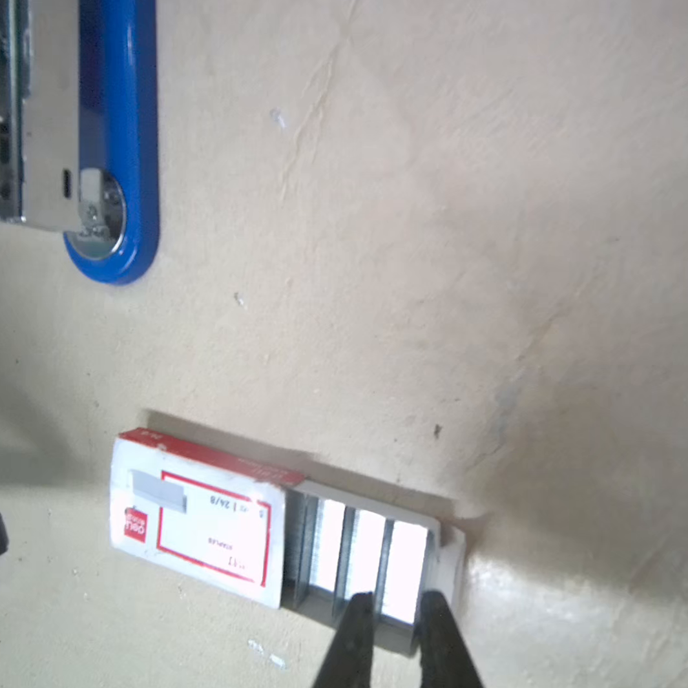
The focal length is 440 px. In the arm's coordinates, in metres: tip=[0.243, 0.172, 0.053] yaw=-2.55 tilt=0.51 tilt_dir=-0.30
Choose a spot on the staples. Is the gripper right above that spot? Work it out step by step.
Staples: pixel (354, 550)
Going straight down, the gripper lands at: (434, 546)
Gap right in the image ≈ -0.026 m
Gap up in the image ≈ -0.005 m
Image right, in the arm's axes = (cos(yaw), sin(yaw)) = (cos(-2.55), sin(-2.55)) = (-0.830, -0.558)
Image up, in the arm's axes = (-sin(yaw), cos(yaw)) = (0.558, -0.830)
Move = gap right * image right + gap up * image up = -0.026 * (-0.830, -0.558) + (-0.005) * (0.558, -0.830) = (0.019, 0.019) m
Goal = tip + move = (0.243, 0.172) + (0.019, 0.019) = (0.262, 0.191) m
Distance to move = sqrt(0.019^2 + 0.019^2) = 0.027 m
Lined up (within 0.02 m)? 0.027 >= 0.02, so no
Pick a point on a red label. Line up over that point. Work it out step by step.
Red label: pixel (199, 523)
Going straight down, the gripper lands at: (434, 546)
Gap right in the image ≈ -0.077 m
Gap up in the image ≈ 0.001 m
Image right, in the arm's axes = (cos(yaw), sin(yaw)) = (cos(-2.55), sin(-2.55)) = (-0.830, -0.558)
Image up, in the arm's axes = (-sin(yaw), cos(yaw)) = (0.558, -0.830)
Move = gap right * image right + gap up * image up = -0.077 * (-0.830, -0.558) + 0.001 * (0.558, -0.830) = (0.064, 0.042) m
Goal = tip + move = (0.243, 0.172) + (0.064, 0.042) = (0.307, 0.214) m
Distance to move = sqrt(0.064^2 + 0.042^2) = 0.077 m
Lined up before the move (within 0.02 m)? 0.077 >= 0.02, so no
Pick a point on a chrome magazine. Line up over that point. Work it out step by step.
Chrome magazine: pixel (49, 123)
Going straight down, the gripper lands at: (434, 546)
Gap right in the image ≈ -0.107 m
Gap up in the image ≈ 0.117 m
Image right, in the arm's axes = (cos(yaw), sin(yaw)) = (cos(-2.55), sin(-2.55)) = (-0.830, -0.558)
Image up, in the arm's axes = (-sin(yaw), cos(yaw)) = (0.558, -0.830)
Move = gap right * image right + gap up * image up = -0.107 * (-0.830, -0.558) + 0.117 * (0.558, -0.830) = (0.154, -0.037) m
Goal = tip + move = (0.243, 0.172) + (0.154, -0.037) = (0.397, 0.135) m
Distance to move = sqrt(0.154^2 + (-0.037)^2) = 0.158 m
Lined up before the move (within 0.02 m)? 0.158 >= 0.02, so no
